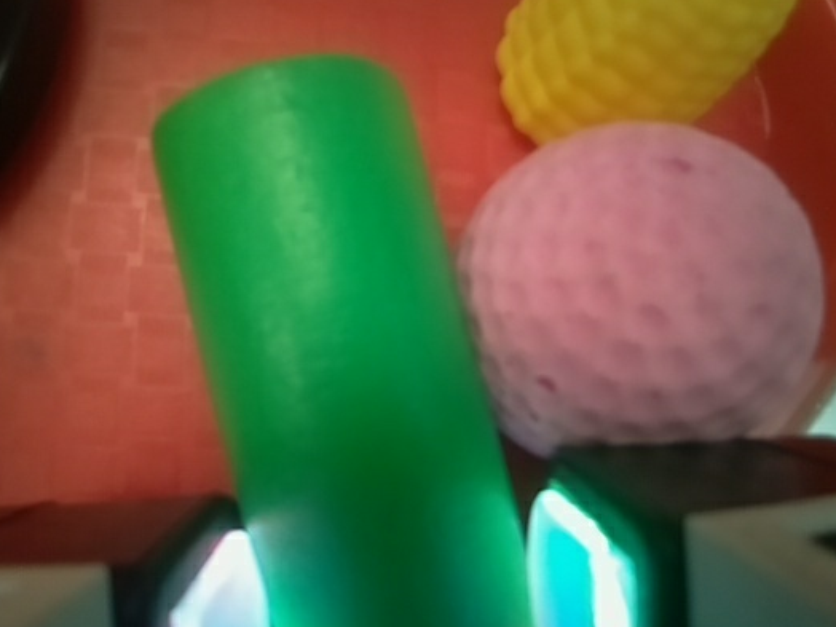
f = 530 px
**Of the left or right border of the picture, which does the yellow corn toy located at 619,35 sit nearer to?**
Right

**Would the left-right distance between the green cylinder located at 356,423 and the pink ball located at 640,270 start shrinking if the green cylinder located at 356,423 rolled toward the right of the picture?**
Yes

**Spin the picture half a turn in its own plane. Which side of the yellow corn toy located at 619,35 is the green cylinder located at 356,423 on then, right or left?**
Right

